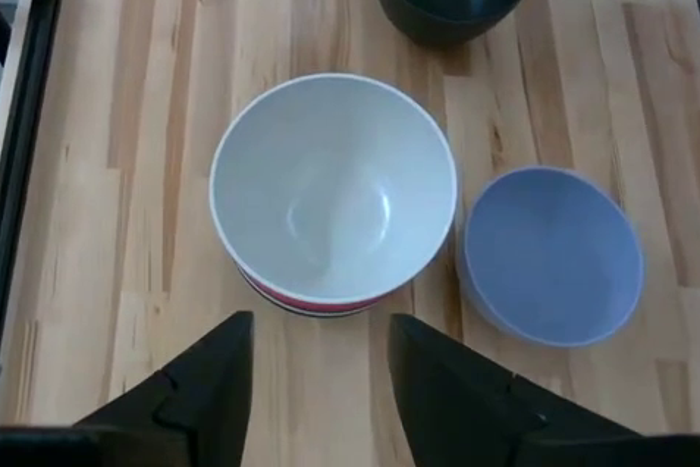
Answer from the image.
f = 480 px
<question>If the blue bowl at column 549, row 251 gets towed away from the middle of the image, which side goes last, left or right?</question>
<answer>Left</answer>
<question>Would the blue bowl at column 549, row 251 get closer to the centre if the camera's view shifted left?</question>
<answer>No</answer>
